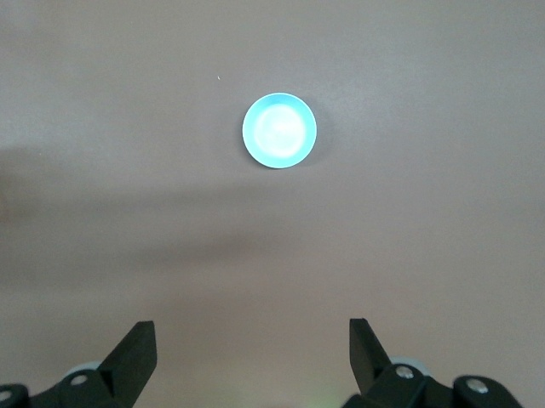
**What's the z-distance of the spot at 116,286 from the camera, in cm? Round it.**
64 centimetres.

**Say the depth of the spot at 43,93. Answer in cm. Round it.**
57 centimetres.

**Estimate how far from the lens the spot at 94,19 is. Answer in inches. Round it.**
22 inches.

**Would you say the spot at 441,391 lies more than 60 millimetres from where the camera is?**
Yes.

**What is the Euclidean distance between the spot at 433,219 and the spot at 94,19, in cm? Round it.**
69 centimetres.

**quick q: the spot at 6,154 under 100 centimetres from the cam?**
Yes.

